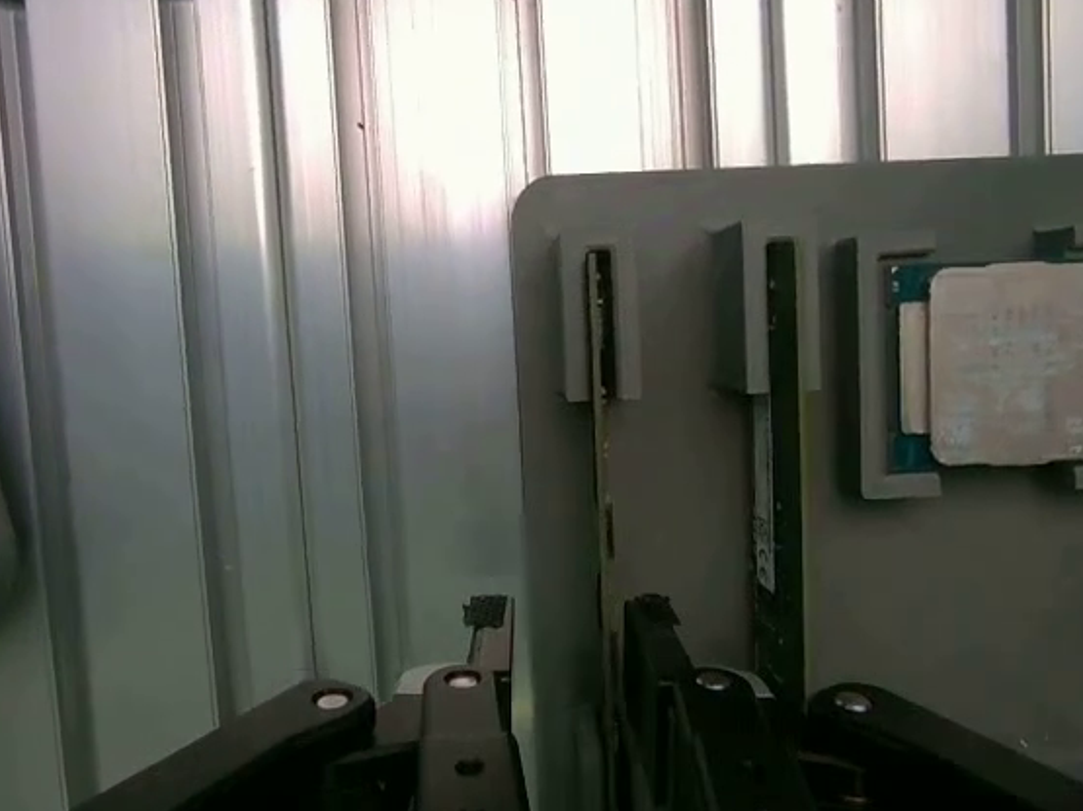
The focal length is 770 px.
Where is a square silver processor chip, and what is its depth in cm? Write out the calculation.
Location: (1017, 344)
Edges: (1018, 264), (1018, 464)
Span in pixels = 464 - 264 = 200 px
Actual span ≈ 4.3 cm
Distance from the camera = focal length × actual span / span in pixels = 770 × 4.3 / 200 = 16.6 cm
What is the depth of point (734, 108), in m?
0.179
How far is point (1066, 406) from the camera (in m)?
0.164
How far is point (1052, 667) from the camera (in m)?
0.180
